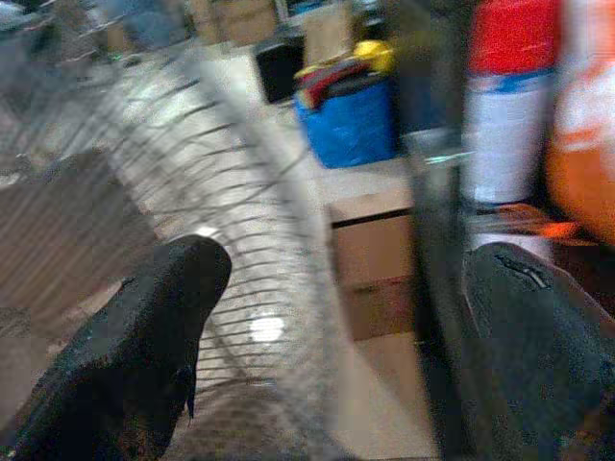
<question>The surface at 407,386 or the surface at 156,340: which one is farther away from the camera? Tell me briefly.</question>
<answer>The surface at 407,386 is the more distant one.</answer>
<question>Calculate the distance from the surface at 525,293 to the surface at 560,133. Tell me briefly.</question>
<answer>approx 276 mm</answer>
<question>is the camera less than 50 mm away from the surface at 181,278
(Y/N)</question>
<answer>N</answer>
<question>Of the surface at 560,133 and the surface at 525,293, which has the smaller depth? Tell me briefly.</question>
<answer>That would be the surface at 525,293.</answer>
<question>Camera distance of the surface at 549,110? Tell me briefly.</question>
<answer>About 301 mm from the camera.</answer>
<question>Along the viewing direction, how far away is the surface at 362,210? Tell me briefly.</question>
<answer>That's 918 mm.</answer>
